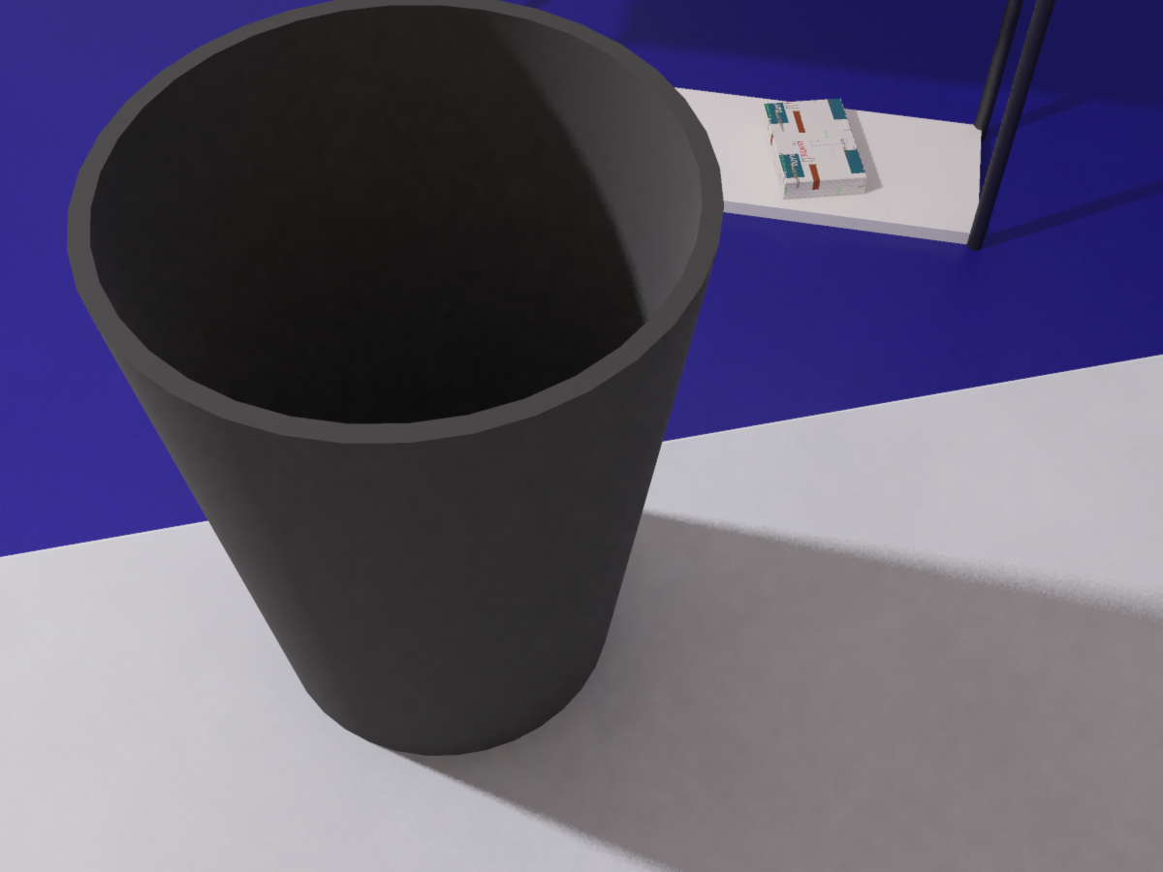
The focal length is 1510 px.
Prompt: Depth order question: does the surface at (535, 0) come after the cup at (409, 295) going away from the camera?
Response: Yes

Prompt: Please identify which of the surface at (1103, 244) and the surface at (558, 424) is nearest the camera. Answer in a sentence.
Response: The surface at (558, 424) is closer to the camera.

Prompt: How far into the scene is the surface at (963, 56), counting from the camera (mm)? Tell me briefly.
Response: Roughly 1588 mm.

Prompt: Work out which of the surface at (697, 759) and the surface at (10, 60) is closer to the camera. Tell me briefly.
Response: The surface at (697, 759), by the look of it.

